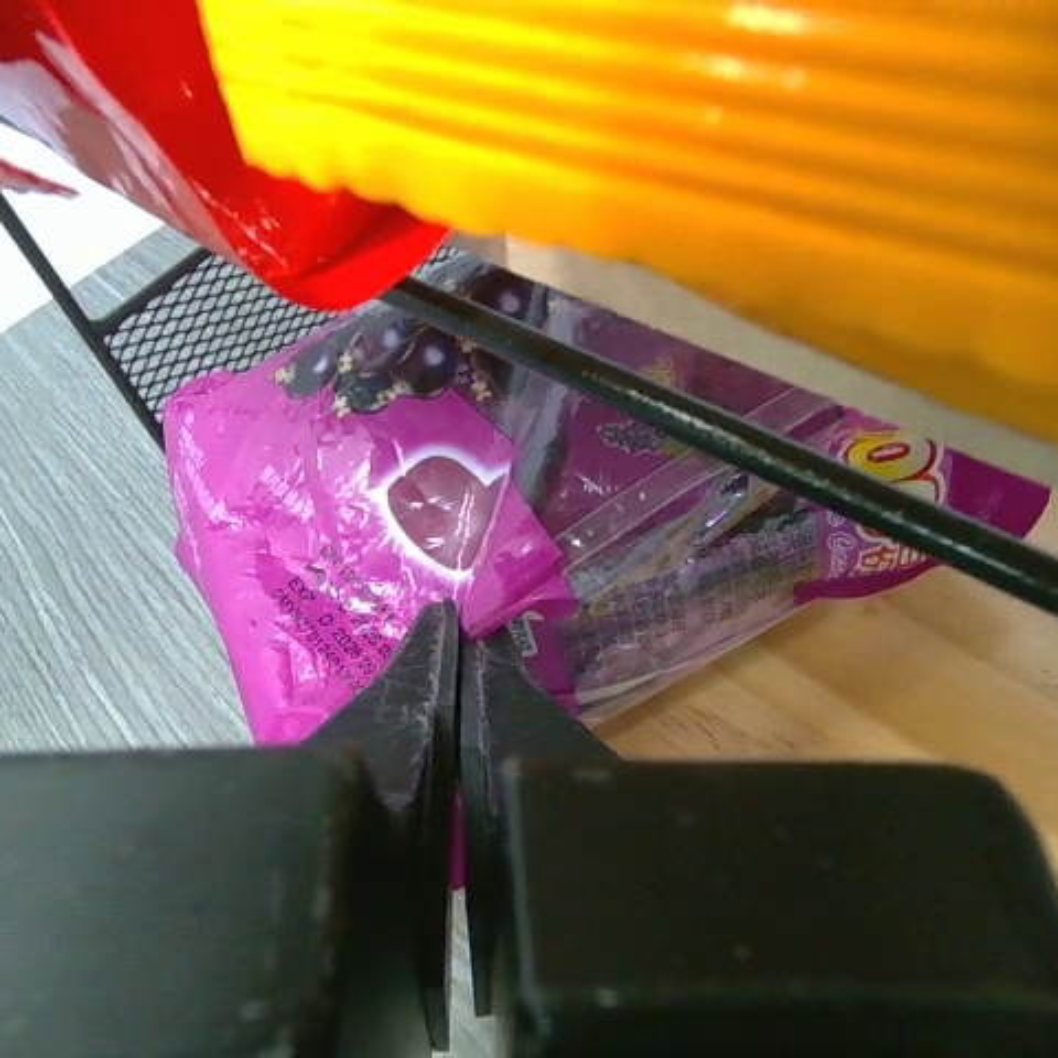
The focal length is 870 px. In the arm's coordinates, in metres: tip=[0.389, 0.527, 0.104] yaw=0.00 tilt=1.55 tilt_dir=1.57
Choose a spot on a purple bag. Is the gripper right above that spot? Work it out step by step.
Purple bag: at (384, 472)
Going straight down, the gripper lands at: (527, 787)
Error right in the image ≈ -0.014 m
Error up in the image ≈ 0.032 m
Image right, in the arm's axes = (cos(yaw), sin(yaw)) = (cos(0.00), sin(0.00)) = (1.000, 0.000)
Image up, in the arm's axes = (-sin(yaw), cos(yaw)) = (0.000, 1.000)
Move = error right × image right + error up × image up = -0.014 × (1.000, 0.000) + 0.032 × (0.000, 1.000) = (-0.014, 0.032) m
Goal = tip + move = (0.389, 0.527) + (-0.014, 0.032) = (0.375, 0.559) m
Length of the move = √((-0.014)² + 0.032²) = 0.035 m
Lined up (within 0.02 m)? 0.035 ≥ 0.02, so no
